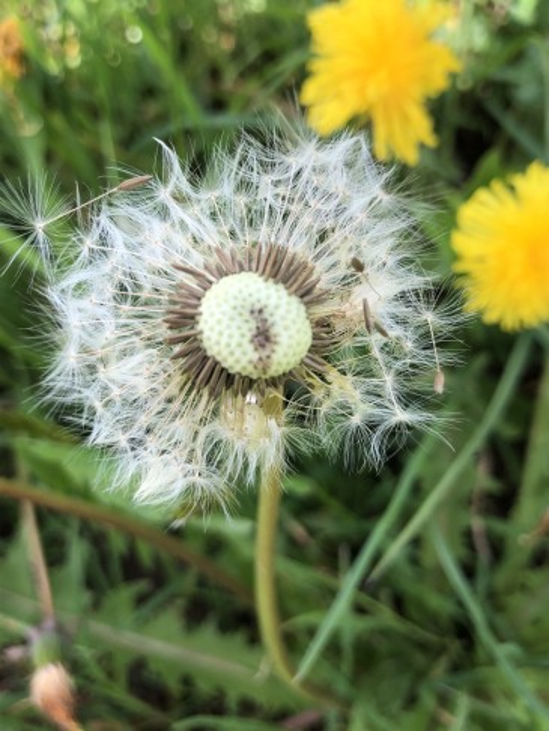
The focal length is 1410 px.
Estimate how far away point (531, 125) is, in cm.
22.2
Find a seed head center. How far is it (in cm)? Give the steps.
Position in the image: (254, 327)
Endpoints: (202, 298), (306, 354)
Span in pixels = sqrt((306 - 202)^2 + (354 - 298)^2) = 118 px
True span: about 1.3 cm
Distance from the camera = focal length * true span / span in pixels = 1410 * 1.3 / 118 = 15.5 cm
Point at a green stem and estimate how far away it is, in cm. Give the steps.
Position in the image: (464, 456)
Endpoints: (373, 579), (530, 336)
Span in pixels = sqrt((530 - 373)^2 + (579 - 336)^2) = 289 px
True span: about 3.9 cm
Distance from the camera = focal length * true span / span in pixels = 1410 * 3.9 / 289 = 19.0 cm
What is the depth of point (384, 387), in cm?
16.8
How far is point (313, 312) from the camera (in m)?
0.158
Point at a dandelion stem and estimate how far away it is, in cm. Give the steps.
Position in the image: (271, 588)
Endpoints: (265, 471), (292, 688)
Span in pixels = sqrt((292 - 265)^2 + (688 - 471)^2) = 219 px
True span: about 2.7 cm
Distance from the camera = focal length * true span / span in pixels = 1410 * 2.7 / 219 = 17.4 cm
